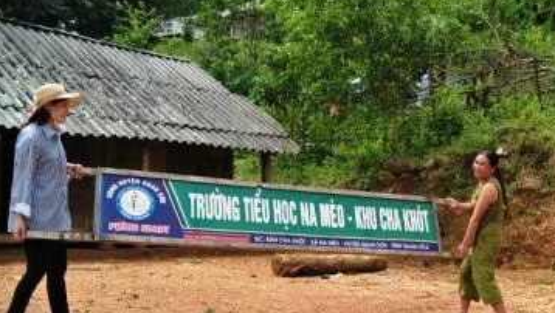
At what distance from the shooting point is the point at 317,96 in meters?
15.4

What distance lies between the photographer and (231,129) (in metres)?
14.4

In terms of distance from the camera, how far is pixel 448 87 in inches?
626

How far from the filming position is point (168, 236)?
5864mm

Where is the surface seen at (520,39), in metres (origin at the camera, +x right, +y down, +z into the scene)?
(6.19, -3.00, 19.14)

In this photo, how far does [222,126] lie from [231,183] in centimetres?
818

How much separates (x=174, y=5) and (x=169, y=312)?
27598 mm

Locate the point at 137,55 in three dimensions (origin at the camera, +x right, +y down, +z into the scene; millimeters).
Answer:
(-2892, -2096, 16186)

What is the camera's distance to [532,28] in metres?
22.3

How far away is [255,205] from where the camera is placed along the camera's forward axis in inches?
248

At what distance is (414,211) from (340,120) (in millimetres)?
8721

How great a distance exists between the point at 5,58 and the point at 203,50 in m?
15.5

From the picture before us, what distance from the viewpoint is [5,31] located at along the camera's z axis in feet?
45.7

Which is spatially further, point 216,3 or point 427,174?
point 216,3

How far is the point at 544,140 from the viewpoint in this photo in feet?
41.9

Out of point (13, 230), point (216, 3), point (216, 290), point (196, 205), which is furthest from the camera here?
point (216, 3)

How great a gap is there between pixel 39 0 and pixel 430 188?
44.4 ft

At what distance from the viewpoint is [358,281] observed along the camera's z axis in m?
9.79

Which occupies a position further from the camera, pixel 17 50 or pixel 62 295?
pixel 17 50

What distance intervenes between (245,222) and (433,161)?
8506 mm

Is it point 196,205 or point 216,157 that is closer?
point 196,205

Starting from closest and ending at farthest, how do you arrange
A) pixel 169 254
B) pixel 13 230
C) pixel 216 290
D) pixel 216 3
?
pixel 13 230 < pixel 216 290 < pixel 169 254 < pixel 216 3

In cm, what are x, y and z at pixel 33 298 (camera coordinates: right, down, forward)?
(-222, 130, 708)
